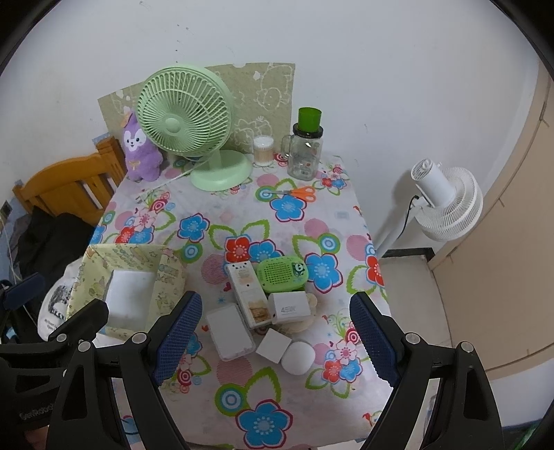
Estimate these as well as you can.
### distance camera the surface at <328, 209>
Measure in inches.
The depth is 19.3 inches.

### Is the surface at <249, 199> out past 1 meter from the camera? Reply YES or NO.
NO

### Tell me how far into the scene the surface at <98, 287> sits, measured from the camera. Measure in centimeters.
The camera is 30.8 centimeters from the surface at <98, 287>.

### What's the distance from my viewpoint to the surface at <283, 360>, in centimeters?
It's about 28.6 centimeters away.

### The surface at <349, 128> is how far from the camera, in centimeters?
About 56.4 centimeters.

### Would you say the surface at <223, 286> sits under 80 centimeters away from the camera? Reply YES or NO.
YES

